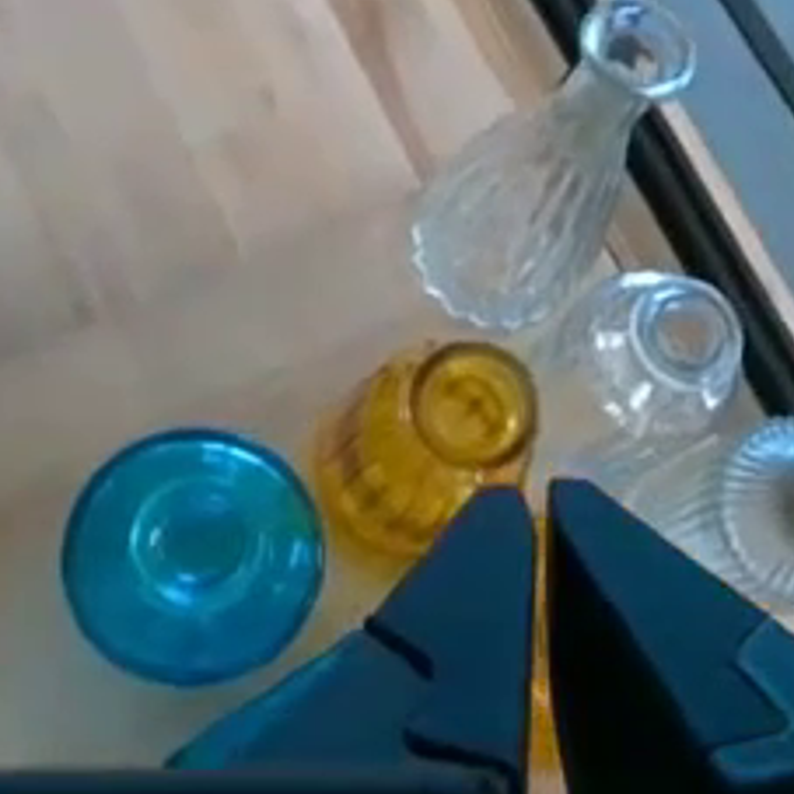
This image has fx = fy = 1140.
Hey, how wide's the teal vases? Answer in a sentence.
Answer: To grasp the teal vases, the gripper must open about 69 mm.
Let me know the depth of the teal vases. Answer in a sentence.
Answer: The teal vases lies at roughly 293 mm from the camera.
